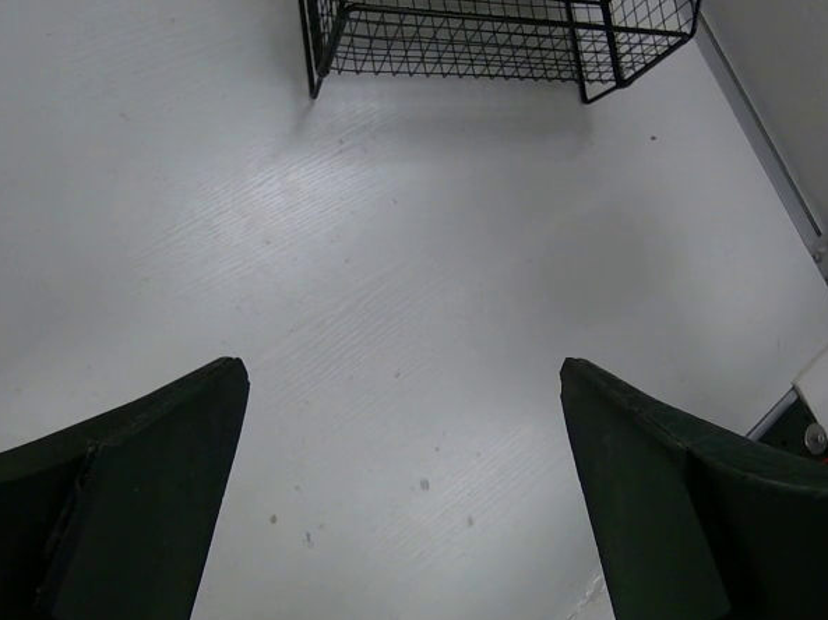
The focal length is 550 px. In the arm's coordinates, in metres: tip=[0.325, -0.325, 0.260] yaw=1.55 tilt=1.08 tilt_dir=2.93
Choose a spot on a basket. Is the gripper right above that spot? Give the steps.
Basket: pixel (598, 28)
Going straight down, the gripper lands at: (299, 387)
Gap right in the picture ≈ 0.213 m
Gap up in the picture ≈ 0.278 m
Picture right, in the arm's axes = (cos(yaw), sin(yaw)) = (cos(1.55), sin(1.55)) = (0.021, 1.000)
Picture up, in the arm's axes = (-sin(yaw), cos(yaw)) = (-1.000, 0.021)
Move = gap right × picture right + gap up × picture up = 0.213 × (0.021, 1.000) + 0.278 × (-1.000, 0.021) = (-0.274, 0.219) m
New position = tip + move = (0.325, -0.325) + (-0.274, 0.219) = (0.051, -0.106) m
Distance to move = √((-0.274)² + 0.219²) = 0.351 m
Lined up (within 0.02 m)? 0.351 ≥ 0.02, so no
